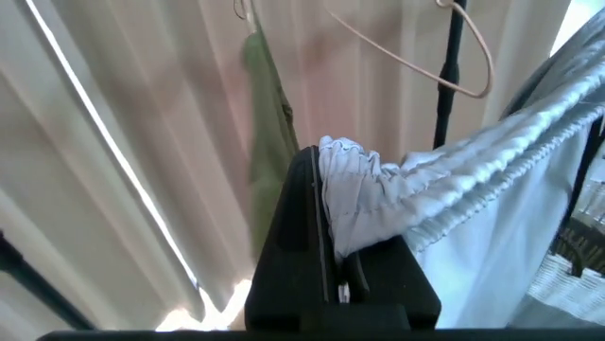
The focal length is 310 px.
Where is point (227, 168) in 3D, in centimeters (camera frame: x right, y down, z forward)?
(-17.4, -0.3, 74.0)

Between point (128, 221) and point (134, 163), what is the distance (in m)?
0.154

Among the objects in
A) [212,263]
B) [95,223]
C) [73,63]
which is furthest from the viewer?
[212,263]

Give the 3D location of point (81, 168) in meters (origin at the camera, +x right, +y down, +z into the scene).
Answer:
(-0.435, -0.002, 0.607)

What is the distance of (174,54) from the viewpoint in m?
0.569

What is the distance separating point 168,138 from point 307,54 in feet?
1.152

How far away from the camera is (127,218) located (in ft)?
2.305

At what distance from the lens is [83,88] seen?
0.540 m

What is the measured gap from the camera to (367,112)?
830 mm

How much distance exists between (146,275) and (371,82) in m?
0.780

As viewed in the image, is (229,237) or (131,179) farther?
(229,237)

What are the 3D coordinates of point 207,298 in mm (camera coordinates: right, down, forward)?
(-291, 409, 964)

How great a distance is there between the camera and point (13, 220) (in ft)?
2.021

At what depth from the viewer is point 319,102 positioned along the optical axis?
75.7 centimetres

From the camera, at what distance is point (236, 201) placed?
805mm

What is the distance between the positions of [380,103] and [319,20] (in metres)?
0.290

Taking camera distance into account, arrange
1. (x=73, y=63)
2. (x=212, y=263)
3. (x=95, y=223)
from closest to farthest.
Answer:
(x=73, y=63) < (x=95, y=223) < (x=212, y=263)

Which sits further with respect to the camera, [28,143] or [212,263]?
[212,263]

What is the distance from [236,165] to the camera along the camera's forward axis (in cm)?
74.8

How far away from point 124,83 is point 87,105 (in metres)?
0.076

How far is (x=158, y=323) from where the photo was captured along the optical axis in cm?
95.1

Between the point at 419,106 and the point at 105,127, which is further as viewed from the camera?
the point at 419,106

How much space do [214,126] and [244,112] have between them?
0.239 ft
